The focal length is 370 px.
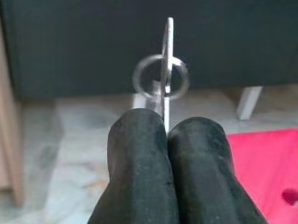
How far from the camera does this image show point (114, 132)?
0.095 meters

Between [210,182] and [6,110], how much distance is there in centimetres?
76.6

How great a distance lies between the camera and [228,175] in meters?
0.072

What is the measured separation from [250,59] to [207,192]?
100.9 centimetres

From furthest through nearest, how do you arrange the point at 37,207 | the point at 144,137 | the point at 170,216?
1. the point at 37,207
2. the point at 144,137
3. the point at 170,216

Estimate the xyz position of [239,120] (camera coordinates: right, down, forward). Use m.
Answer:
(0.331, 0.032, 1.334)

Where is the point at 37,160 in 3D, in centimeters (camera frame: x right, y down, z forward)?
(-33.5, 14.3, 106.4)

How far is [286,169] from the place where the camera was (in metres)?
0.542

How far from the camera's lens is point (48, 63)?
34.10 inches

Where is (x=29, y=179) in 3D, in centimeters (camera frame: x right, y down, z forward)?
(-34.0, 19.1, 100.6)

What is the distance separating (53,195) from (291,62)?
78.1 centimetres

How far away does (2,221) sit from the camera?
2.942 ft

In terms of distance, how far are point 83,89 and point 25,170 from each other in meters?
0.306

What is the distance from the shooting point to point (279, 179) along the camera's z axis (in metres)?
0.524

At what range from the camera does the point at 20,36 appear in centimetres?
80.1

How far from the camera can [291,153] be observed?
0.568m

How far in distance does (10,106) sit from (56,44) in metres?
0.181

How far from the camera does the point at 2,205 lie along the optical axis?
3.048 feet

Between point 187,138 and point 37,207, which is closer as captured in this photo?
point 187,138

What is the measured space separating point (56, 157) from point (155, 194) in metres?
1.066

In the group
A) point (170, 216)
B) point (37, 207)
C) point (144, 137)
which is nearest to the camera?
point (170, 216)
